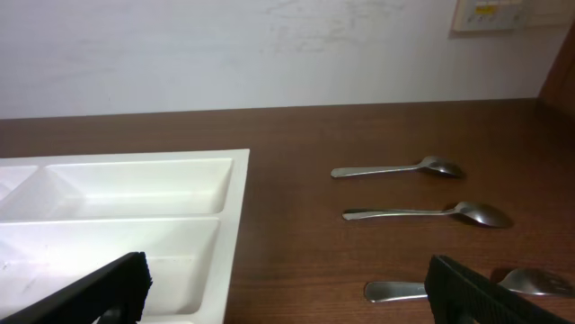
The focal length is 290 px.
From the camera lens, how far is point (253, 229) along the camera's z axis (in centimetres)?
32.8

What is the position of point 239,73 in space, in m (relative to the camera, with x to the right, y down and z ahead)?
(-0.091, -0.175, 0.583)

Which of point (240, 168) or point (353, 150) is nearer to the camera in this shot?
point (240, 168)

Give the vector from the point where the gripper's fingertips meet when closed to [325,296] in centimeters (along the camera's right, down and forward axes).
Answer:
(3.7, 8.6, 16.5)

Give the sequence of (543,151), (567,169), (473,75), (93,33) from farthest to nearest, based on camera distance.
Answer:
(473,75) → (93,33) → (543,151) → (567,169)

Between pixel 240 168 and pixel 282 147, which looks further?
pixel 282 147

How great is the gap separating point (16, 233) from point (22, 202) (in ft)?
0.184

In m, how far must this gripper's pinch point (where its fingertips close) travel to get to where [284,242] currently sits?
0.224

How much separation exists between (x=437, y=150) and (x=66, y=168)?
1.726ft

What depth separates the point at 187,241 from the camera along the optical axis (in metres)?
0.291

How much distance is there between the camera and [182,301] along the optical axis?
0.842 feet

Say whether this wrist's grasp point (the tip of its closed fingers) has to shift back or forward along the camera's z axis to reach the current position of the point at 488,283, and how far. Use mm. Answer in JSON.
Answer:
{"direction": "back", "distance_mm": 24}

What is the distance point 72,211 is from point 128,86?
318 millimetres

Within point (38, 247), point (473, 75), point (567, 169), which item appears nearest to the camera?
point (38, 247)

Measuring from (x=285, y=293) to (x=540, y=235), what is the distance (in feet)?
0.921

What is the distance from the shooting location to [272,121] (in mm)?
560

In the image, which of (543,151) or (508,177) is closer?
(508,177)

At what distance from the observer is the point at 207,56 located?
1.849ft

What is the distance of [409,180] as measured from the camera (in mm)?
396

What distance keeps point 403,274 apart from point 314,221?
0.348 feet

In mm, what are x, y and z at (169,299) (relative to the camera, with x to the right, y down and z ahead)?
(-103, 123, 259)

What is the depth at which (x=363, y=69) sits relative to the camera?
0.586 metres

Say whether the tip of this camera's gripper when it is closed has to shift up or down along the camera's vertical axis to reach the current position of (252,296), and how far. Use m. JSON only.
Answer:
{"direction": "down", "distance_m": 0.087}

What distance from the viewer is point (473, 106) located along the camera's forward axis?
23.45 inches

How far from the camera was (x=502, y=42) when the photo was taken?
56.5 centimetres

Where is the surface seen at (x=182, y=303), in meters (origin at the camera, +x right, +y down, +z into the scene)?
(-0.090, 0.126, 0.255)

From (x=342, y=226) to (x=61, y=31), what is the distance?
1.982ft
